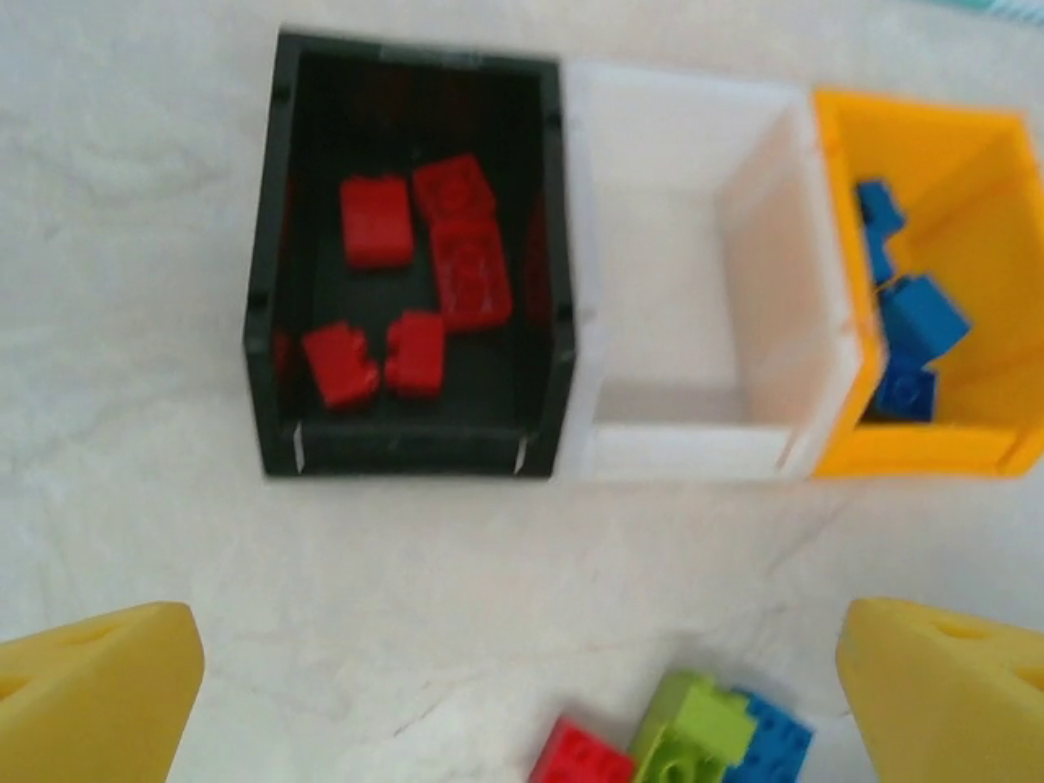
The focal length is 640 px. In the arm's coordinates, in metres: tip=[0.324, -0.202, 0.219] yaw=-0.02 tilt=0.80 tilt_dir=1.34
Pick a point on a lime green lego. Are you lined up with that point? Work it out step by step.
Lime green lego: pixel (697, 726)
Where the gripper would land if lowered vertically: (423, 617)
Gap right in the picture ≈ 0.109 m
Gap up in the picture ≈ -0.044 m
Picture right, in the arm's axes = (cos(yaw), sin(yaw)) = (cos(-0.02), sin(-0.02)) = (1.000, -0.020)
Picture up, in the arm's axes = (-sin(yaw), cos(yaw)) = (0.020, 1.000)
Move = gap right · picture right + gap up · picture up = 0.109 · (1.000, -0.020) + (-0.044) · (0.020, 1.000) = (0.108, -0.046) m
New position = tip + move = (0.324, -0.202) + (0.108, -0.046) = (0.432, -0.248) m
Length of the move = √(0.108² + (-0.046)²) = 0.117 m
Lined up (within 0.02 m)? 0.117 ≥ 0.02, so no
